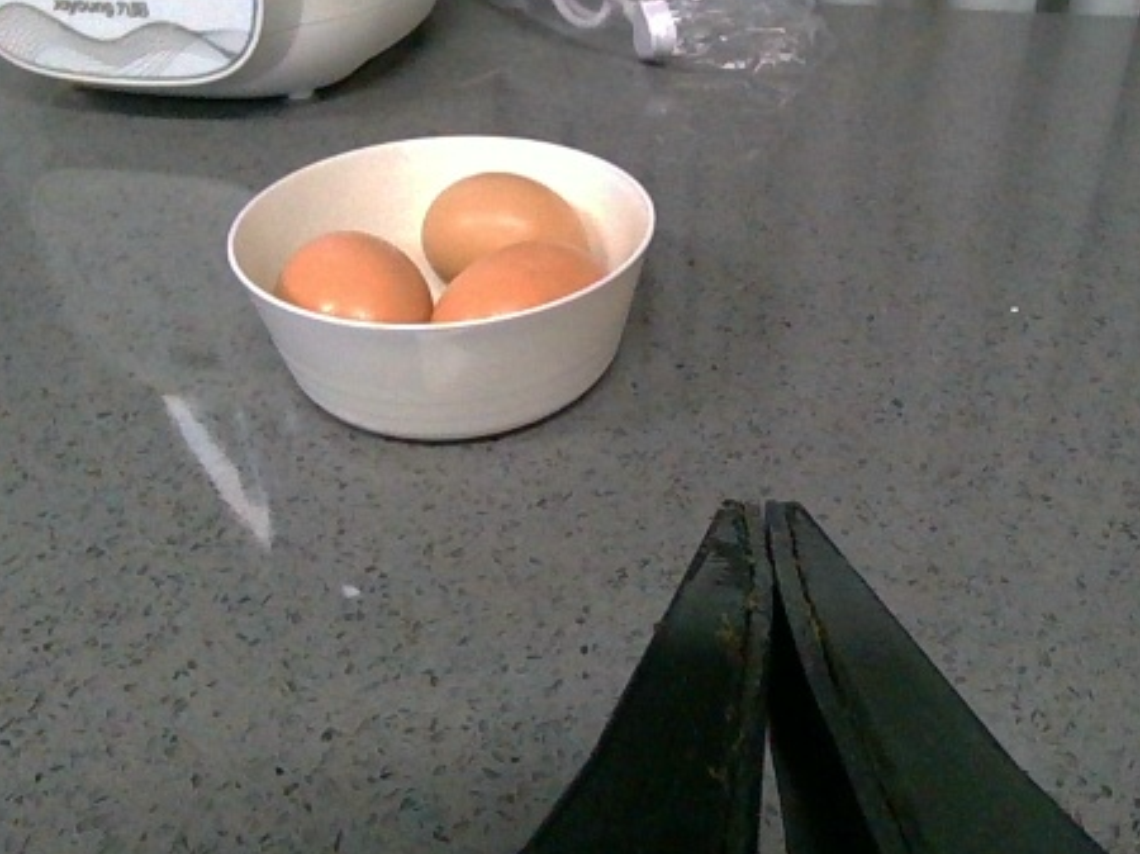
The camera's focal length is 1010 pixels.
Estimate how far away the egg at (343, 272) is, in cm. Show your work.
Physical size: about 3.9 cm
Opposite edges: (285, 263), (428, 287)
Apparent size = sqrt((428 - 285)^2 + (287 - 263)^2) = 145 px
Distance = focal length * physical size / apparent size = 1010 * 3.9 / 145 = 27.2 cm
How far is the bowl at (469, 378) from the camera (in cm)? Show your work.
Physical size: about 9.7 cm
Opposite edges: (251, 297), (635, 279)
Apparent size = sqrt((635 - 251)^2 + (297 - 279)^2) = 384 px
Distance = focal length * physical size / apparent size = 1010 * 9.7 / 384 = 25.5 cm
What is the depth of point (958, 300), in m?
0.347
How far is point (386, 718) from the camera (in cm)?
20.2
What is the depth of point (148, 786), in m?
0.188
